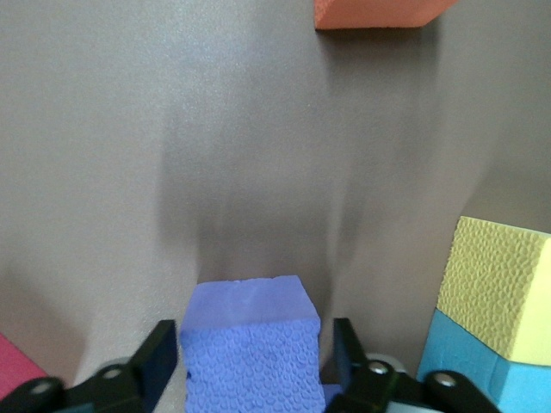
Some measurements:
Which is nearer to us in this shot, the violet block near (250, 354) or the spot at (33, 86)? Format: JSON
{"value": "violet block near (250, 354)"}

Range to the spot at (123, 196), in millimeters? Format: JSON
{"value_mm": 176}

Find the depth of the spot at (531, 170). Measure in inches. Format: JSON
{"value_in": 7.9}

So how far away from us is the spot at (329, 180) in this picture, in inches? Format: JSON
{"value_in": 7.4}

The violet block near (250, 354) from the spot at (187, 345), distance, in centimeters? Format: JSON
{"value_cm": 2.5}

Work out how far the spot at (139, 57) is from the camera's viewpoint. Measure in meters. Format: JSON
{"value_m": 0.168}

